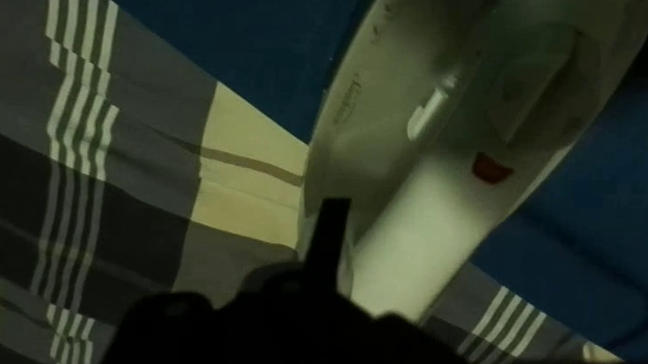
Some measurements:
deeper of point column 418, row 261 and point column 474, row 340:
point column 474, row 340
deeper of point column 396, row 102 and point column 576, row 3:
point column 396, row 102
deeper of point column 517, row 167 and point column 430, row 101:
point column 430, row 101
